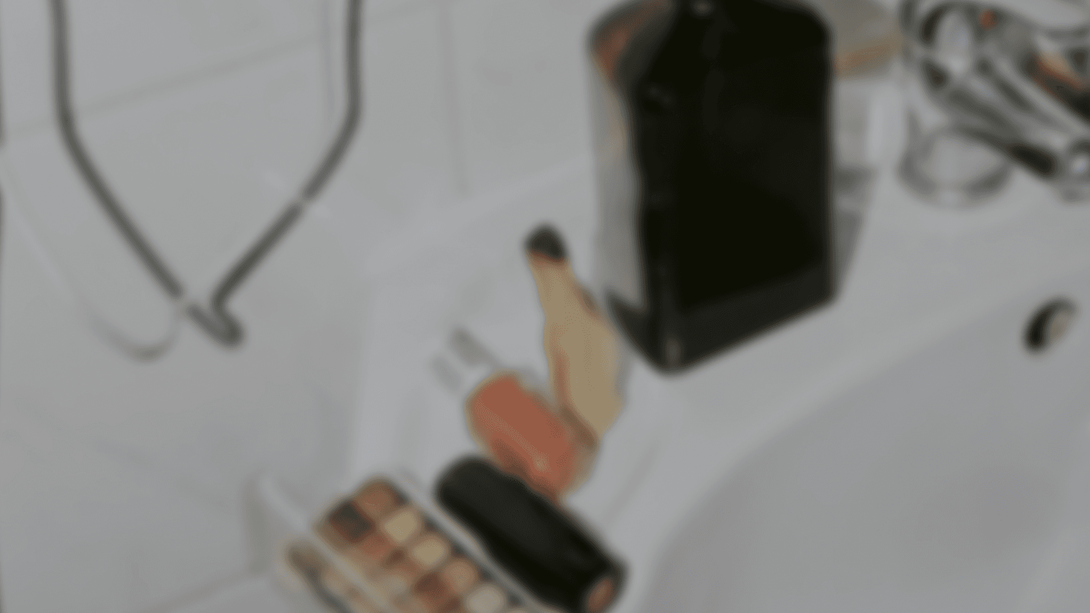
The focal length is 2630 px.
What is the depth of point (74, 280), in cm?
88.3
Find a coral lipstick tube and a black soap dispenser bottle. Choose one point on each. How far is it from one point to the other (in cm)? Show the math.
Coral lipstick tube: at (517, 419), depth ≈ 90.0 cm
Black soap dispenser bottle: at (709, 134), depth ≈ 91.1 cm
Offset across the image ≈ 11.8 cm
Depth offset = 91.1 − 90.0 = 1.1 cm
Distance = √(offset across the image² + depth offset²) = √(11.8² + 1.1²) = 11.9 cm
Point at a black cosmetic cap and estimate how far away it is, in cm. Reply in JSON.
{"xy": [533, 539], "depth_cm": 85.8}
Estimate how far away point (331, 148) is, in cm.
93.3
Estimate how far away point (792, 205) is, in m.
0.952
